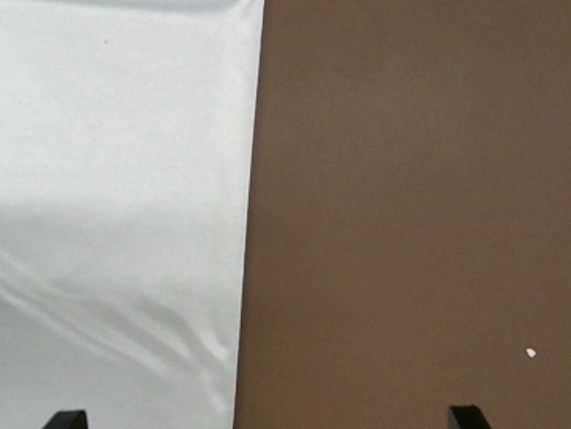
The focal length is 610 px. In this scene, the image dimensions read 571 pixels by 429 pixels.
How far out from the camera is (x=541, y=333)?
24.57 inches

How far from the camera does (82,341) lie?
61.3cm

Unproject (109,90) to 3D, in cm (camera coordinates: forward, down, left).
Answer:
(59.3, -12.1, 17.0)

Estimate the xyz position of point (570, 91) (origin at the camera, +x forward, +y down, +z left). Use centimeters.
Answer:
(60.2, -12.5, -29.0)

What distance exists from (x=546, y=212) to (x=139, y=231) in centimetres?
41.2

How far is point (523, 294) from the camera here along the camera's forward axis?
24.41 inches

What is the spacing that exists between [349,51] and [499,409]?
1.312 ft

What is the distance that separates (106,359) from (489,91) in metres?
0.467

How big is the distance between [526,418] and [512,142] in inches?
11.41

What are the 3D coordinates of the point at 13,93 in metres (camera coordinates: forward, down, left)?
(0.591, -0.117, 0.262)

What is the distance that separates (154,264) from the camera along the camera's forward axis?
0.608m

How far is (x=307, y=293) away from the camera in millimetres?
615

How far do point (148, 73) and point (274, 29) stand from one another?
0.130 meters

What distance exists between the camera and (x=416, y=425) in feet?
2.065

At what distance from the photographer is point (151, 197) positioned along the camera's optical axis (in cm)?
60.2

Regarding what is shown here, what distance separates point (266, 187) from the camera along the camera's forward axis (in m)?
0.605

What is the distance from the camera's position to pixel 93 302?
610 millimetres

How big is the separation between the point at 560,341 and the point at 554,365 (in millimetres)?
26
